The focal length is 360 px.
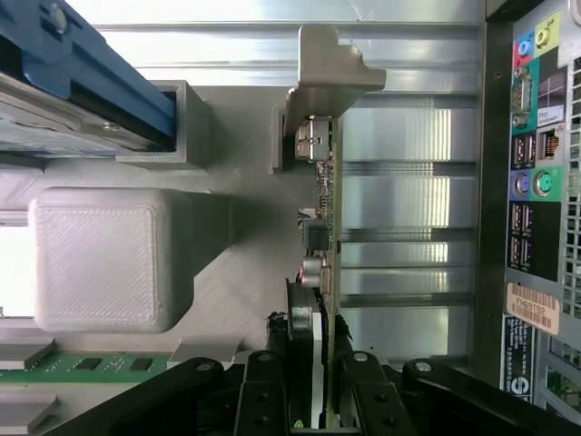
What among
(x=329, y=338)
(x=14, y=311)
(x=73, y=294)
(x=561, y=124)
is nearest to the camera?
(x=73, y=294)

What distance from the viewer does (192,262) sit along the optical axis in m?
0.082

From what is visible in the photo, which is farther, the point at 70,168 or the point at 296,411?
the point at 70,168

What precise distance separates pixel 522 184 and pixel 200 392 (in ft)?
0.599

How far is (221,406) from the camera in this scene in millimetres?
96

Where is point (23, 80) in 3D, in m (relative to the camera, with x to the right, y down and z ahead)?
(-0.057, -0.030, 0.075)

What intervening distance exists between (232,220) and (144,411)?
0.134 m

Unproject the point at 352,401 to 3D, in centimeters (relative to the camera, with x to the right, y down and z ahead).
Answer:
(1.5, 4.3, 8.5)

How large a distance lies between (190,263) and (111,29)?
0.193 m

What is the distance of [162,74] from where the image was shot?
8.18 inches

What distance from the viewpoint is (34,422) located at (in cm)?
19.5

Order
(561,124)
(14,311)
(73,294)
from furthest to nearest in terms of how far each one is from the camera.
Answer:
(14,311)
(561,124)
(73,294)

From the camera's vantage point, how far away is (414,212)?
21.4 cm

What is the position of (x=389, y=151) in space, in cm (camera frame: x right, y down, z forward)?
(5.9, -4.2, 21.1)

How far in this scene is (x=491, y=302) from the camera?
0.660 ft

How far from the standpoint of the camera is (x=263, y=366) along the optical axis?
100 millimetres

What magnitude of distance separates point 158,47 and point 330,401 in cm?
20.5

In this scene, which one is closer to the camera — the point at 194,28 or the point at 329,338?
the point at 329,338

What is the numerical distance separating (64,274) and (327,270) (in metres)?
0.090

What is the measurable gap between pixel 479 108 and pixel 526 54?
32mm

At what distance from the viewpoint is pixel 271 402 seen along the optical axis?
8.1 cm

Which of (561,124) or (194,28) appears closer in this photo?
(561,124)

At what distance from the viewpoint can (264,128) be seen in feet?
0.668
